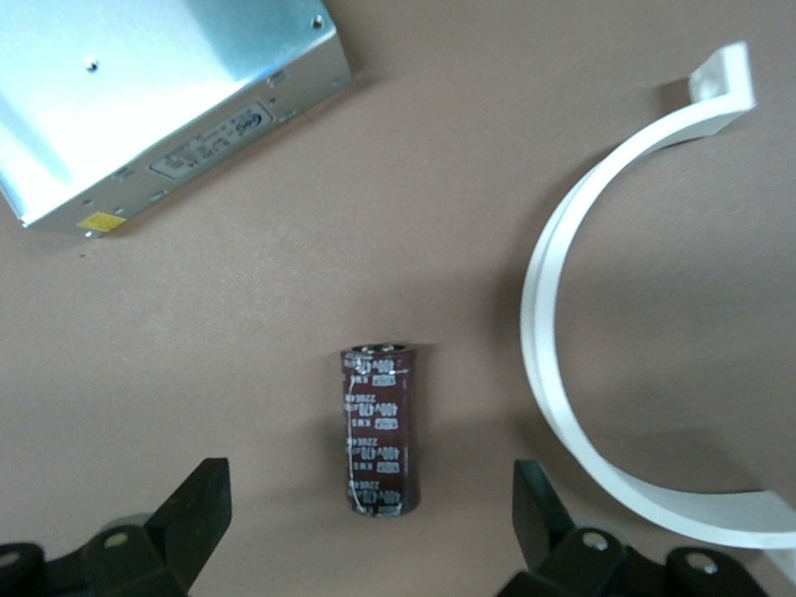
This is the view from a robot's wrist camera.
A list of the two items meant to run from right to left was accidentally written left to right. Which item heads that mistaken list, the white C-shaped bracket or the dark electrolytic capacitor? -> The dark electrolytic capacitor.
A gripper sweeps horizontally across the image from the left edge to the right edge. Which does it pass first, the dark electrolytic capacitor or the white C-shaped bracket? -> The dark electrolytic capacitor.
